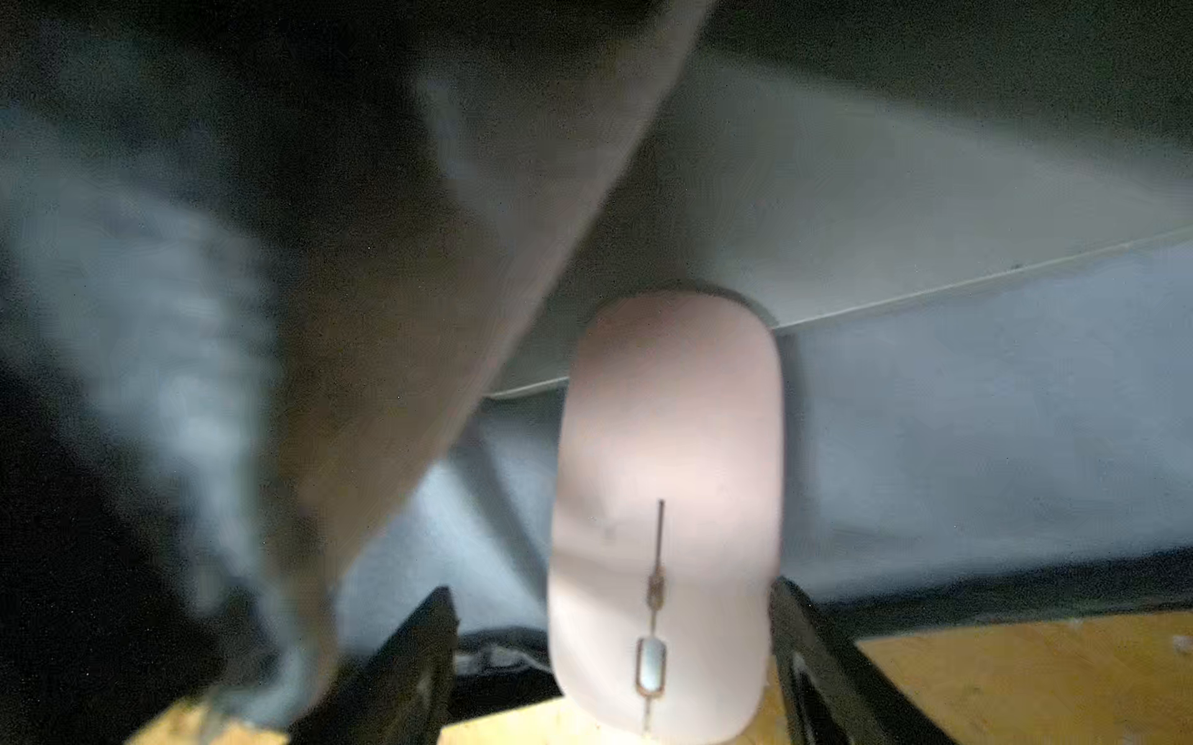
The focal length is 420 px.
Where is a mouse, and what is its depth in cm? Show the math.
Pixel: (668, 482)
Edge pixels: (554, 508), (780, 525)
Apparent span = √((780 − 554)² + (525 − 508)²) = 227 px
Real span ≈ 5.8 cm
Distance from the camera = focal length × real span ÷ apparent span = 420 × 5.8 ÷ 227 = 10.7 cm
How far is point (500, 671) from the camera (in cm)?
13.5
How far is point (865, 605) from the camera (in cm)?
12.0
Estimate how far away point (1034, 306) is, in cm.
12.3
